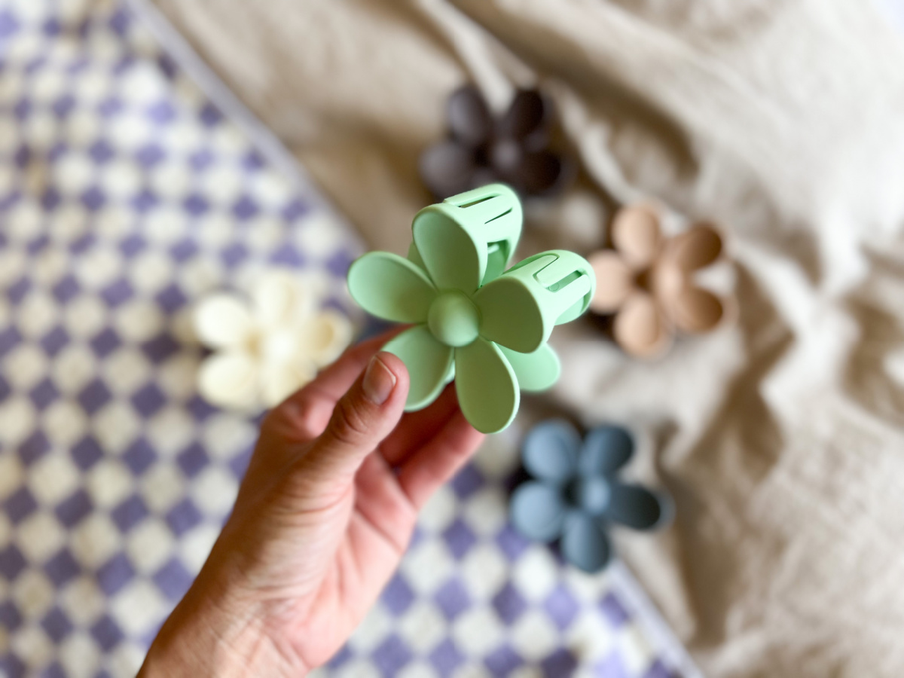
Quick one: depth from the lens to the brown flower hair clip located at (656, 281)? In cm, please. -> About 37.8 cm.
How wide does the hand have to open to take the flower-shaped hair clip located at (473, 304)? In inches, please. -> I'd put it at 2.6 in.
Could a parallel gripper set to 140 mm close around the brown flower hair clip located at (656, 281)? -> yes
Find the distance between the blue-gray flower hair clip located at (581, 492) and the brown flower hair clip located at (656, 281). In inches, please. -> Around 4.0 in, point to point.
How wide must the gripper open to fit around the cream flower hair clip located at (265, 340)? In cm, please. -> 6.9 cm or so.
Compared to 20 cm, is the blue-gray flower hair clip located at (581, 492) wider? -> no
